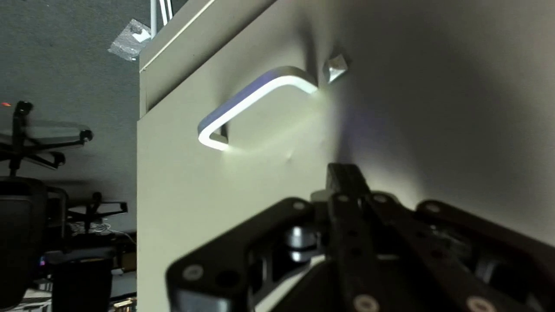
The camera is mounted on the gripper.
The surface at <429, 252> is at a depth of 3.5 inches.
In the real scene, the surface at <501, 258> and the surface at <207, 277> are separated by 3.5 inches, point to point.
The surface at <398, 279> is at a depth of 3.5 inches.
